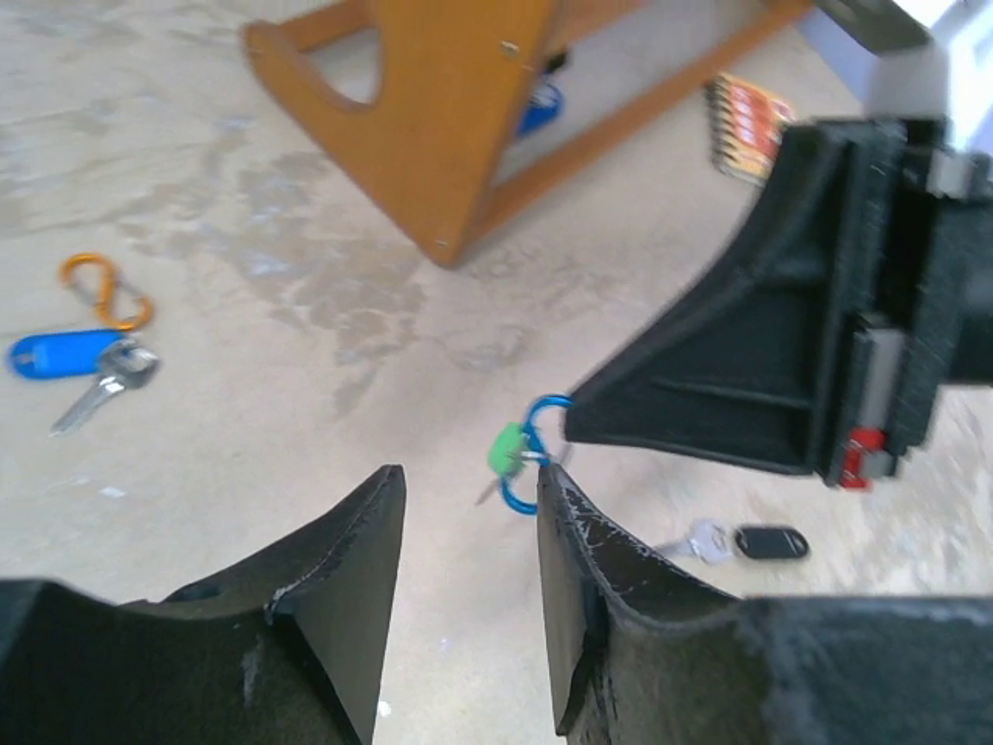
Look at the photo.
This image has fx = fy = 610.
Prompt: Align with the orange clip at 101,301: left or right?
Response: left

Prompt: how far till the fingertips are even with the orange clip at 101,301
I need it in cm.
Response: 15 cm

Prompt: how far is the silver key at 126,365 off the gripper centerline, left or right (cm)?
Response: left 17 cm

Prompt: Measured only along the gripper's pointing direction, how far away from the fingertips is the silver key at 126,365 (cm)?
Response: 12 cm

